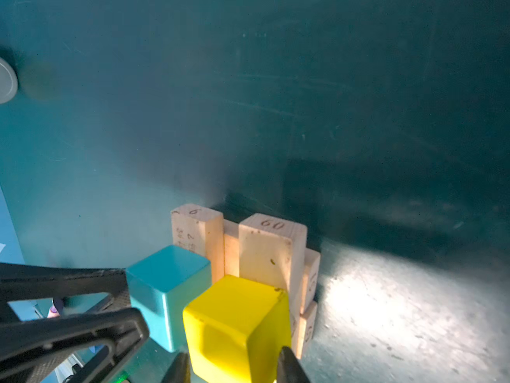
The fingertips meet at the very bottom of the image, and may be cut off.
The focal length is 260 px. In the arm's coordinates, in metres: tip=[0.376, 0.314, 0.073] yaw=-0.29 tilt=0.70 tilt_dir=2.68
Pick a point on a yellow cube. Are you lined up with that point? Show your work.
Yellow cube: at (234, 320)
Going straight down, the gripper lands at: (223, 364)
Offset right in the picture ≈ 0.001 m
Offset up in the picture ≈ 0.017 m
Picture right, in the arm's axes = (cos(yaw), sin(yaw)) = (cos(-0.29), sin(-0.29)) = (0.958, -0.286)
Picture up, in the arm's axes = (-sin(yaw), cos(yaw)) = (0.286, 0.958)
Move = offset right * picture right + offset up * picture up = 0.001 * (0.958, -0.286) + 0.017 * (0.286, 0.958) = (0.006, 0.016) m
Target = tip + move = (0.376, 0.314) + (0.006, 0.016) = (0.382, 0.330) m
Length of the move = sqrt(0.006^2 + 0.016^2) = 0.017 m
Lined up (within 0.02 m)? 0.017 < 0.02, so yes
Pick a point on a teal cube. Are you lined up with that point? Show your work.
Teal cube: at (169, 280)
Going straight down, the gripper lands at: (223, 364)
Offset right in the picture ≈ -0.037 m
Offset up in the picture ≈ 0.015 m
Picture right, in the arm's axes = (cos(yaw), sin(yaw)) = (cos(-0.29), sin(-0.29)) = (0.958, -0.286)
Picture up, in the arm's axes = (-sin(yaw), cos(yaw)) = (0.286, 0.958)
Move = offset right * picture right + offset up * picture up = -0.037 * (0.958, -0.286) + 0.015 * (0.286, 0.958) = (-0.031, 0.025) m
Target = tip + move = (0.376, 0.314) + (-0.031, 0.025) = (0.345, 0.339) m
Length of the move = sqrt((-0.031)^2 + 0.025^2) = 0.040 m
Lined up (within 0.02 m)? 0.040 >= 0.02, so no
